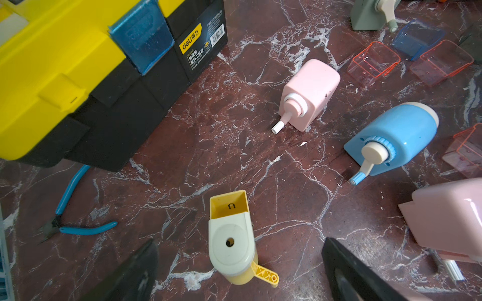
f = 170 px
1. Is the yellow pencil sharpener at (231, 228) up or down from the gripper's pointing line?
Down.
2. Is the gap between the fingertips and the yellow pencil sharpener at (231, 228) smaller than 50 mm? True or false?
False.
